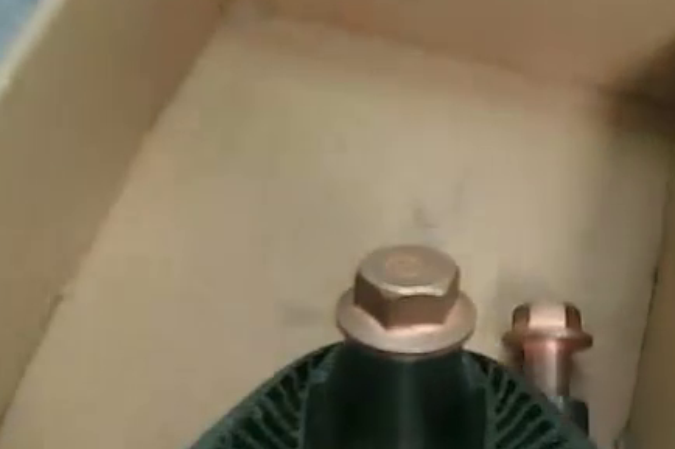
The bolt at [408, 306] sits 4 inches from the camera.
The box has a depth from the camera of 8 inches.
